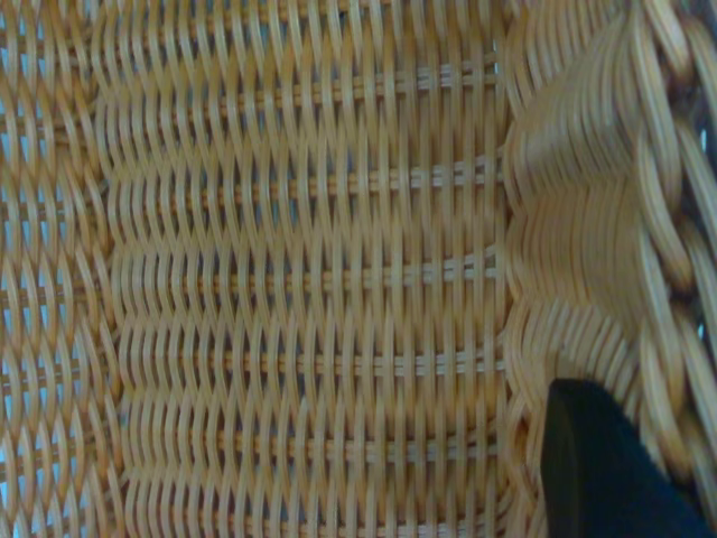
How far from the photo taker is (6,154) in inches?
8.71

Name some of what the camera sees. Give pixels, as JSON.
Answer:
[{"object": "woven wall", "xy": [290, 270]}]
